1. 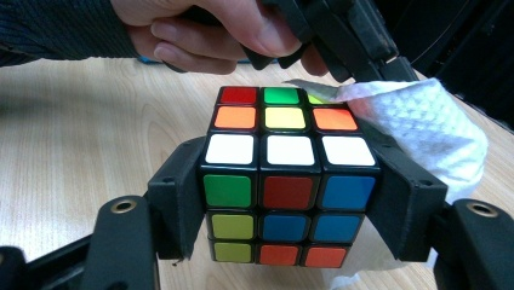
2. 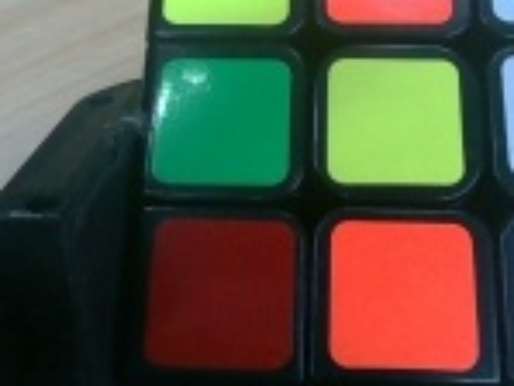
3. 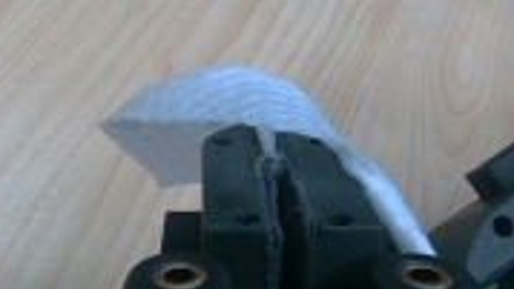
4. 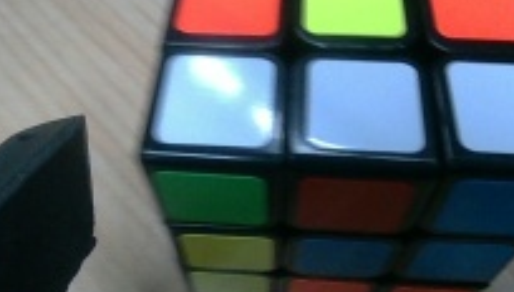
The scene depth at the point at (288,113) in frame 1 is 4 in.
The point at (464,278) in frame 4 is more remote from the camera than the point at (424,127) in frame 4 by 1 in.
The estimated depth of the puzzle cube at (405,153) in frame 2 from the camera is 3 in.
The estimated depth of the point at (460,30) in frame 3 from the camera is 14 in.
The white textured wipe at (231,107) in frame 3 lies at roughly 4 in from the camera.
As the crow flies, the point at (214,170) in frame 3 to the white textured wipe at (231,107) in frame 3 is 1 in.
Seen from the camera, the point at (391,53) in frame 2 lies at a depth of 4 in.
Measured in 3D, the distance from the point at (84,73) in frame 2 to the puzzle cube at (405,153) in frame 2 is 4 in.
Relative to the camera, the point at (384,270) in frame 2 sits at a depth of 3 in.
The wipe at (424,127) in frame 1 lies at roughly 3 in from the camera.
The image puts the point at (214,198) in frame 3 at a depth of 3 in.
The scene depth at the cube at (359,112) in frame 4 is 3 in.
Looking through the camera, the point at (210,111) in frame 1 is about 11 in away.
